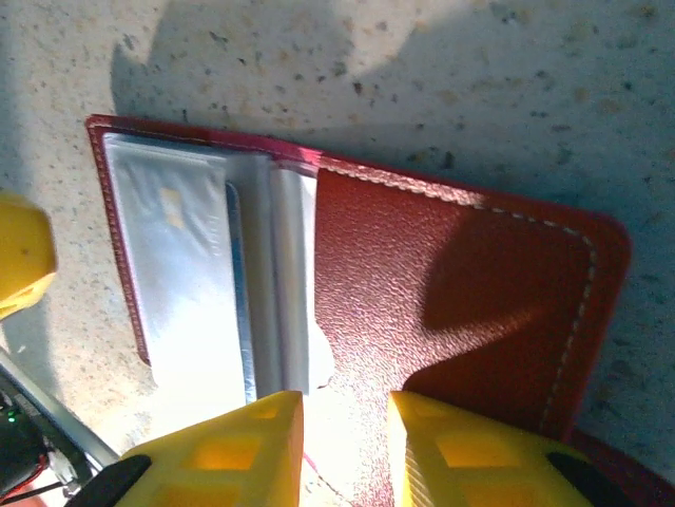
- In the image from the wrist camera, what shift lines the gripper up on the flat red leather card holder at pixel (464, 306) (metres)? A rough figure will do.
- 0.02 m to the right; 0.03 m up.
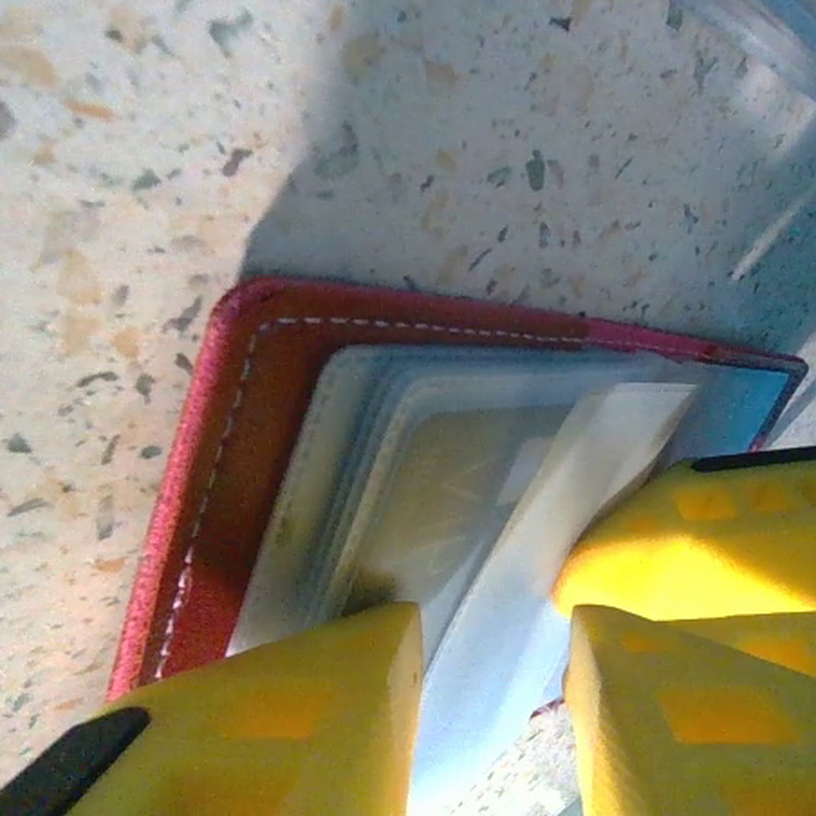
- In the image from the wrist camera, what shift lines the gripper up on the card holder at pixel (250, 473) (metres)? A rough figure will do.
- 0.02 m to the left; 0.03 m up.
